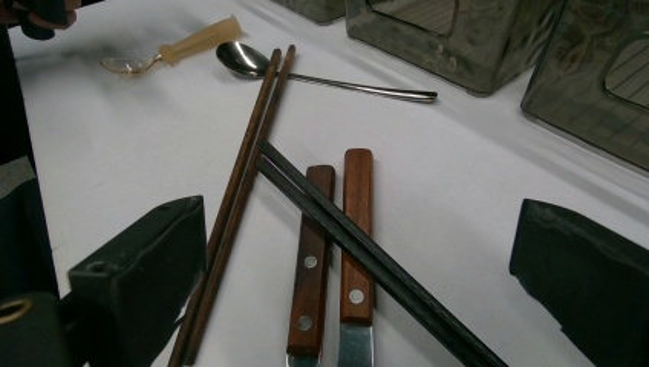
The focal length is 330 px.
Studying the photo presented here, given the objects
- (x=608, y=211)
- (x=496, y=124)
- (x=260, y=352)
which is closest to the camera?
(x=260, y=352)

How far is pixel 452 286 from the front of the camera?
5.50 inches

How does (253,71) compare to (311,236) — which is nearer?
(311,236)

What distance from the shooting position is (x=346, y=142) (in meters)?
0.209

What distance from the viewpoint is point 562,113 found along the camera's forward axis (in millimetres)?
186

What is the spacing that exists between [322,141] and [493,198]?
103 millimetres

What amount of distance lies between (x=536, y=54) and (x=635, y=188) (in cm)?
11.6

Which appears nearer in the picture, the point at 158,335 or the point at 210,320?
the point at 158,335

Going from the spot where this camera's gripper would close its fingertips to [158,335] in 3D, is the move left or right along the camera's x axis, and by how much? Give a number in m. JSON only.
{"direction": "left", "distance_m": 0.041}

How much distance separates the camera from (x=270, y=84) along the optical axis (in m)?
0.257

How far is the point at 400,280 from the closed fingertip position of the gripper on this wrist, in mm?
50

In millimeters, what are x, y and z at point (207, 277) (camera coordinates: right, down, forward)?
(-54, 43, 152)

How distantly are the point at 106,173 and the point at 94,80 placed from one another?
0.149m

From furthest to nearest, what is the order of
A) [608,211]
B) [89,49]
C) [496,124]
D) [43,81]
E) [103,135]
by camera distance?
[89,49] > [43,81] > [103,135] > [496,124] > [608,211]

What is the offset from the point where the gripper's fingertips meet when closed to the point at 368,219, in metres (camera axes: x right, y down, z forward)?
(0.012, 0.010, 0.045)

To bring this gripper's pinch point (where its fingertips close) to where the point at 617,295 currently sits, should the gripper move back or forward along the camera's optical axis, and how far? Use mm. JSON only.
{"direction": "back", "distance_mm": 50}

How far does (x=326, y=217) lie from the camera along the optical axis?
0.161 metres

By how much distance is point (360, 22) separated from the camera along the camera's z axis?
0.281 m

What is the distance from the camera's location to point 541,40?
0.222 meters

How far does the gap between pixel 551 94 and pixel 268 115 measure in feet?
0.562

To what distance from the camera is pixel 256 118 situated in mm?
228

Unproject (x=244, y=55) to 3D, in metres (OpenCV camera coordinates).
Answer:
(-0.066, -0.105, 0.274)

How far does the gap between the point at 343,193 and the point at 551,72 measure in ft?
0.432

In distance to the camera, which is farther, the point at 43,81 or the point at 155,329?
the point at 43,81

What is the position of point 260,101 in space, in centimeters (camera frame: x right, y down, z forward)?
(-4.6, -5.9, 24.1)

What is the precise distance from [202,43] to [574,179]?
31.6 cm

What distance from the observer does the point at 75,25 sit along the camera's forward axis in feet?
1.387
